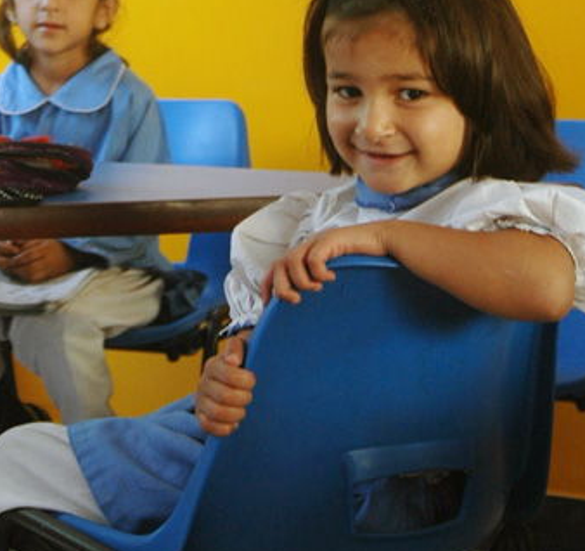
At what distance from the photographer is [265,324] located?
3.95 ft

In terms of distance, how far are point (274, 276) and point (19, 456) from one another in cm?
34

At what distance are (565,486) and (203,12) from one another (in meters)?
1.16

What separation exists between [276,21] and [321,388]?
6.63 ft

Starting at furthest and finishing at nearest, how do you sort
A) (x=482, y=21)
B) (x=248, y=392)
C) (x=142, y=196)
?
(x=142, y=196) > (x=482, y=21) > (x=248, y=392)

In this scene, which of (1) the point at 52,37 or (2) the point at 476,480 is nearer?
(2) the point at 476,480

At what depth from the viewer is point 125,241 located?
2.65m

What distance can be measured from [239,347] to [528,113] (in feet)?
1.25

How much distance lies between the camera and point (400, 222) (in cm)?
126

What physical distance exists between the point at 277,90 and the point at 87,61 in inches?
17.5

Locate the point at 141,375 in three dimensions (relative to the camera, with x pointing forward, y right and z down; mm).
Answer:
(3383, -317, 209)

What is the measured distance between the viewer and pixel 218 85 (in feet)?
10.7

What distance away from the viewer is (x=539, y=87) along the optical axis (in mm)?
1498

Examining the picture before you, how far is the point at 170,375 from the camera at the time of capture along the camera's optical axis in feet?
10.9

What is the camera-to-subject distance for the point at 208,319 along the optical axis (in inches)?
101

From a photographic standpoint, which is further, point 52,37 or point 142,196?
point 52,37

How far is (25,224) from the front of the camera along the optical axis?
1766mm

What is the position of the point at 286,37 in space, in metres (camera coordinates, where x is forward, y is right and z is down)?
(3.17, -0.01, -0.46)

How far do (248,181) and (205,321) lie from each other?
37 centimetres

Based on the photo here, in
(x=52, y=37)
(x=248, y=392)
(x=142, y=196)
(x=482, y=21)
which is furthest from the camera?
(x=52, y=37)

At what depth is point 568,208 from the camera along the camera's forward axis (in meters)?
1.35

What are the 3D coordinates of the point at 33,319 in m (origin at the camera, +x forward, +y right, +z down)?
(2.50, -0.40, 0.07)

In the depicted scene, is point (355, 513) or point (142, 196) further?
point (142, 196)
